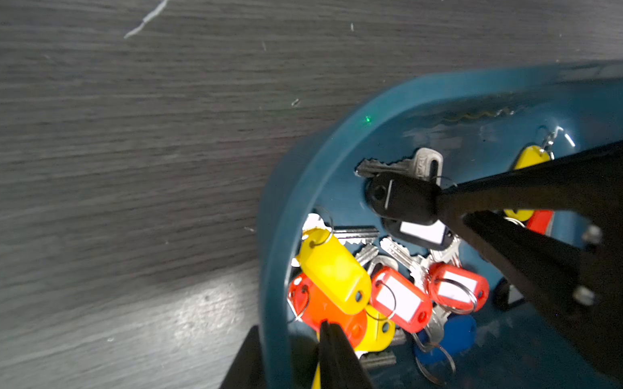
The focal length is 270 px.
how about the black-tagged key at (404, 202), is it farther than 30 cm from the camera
no

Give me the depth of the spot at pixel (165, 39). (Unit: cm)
approximately 9.3 cm

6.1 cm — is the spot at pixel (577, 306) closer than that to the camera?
no

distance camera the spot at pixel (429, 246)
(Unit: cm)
approximately 13.9 cm

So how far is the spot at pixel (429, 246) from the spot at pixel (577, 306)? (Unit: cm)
approximately 5.5 cm

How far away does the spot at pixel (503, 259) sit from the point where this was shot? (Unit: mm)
approximately 106 mm

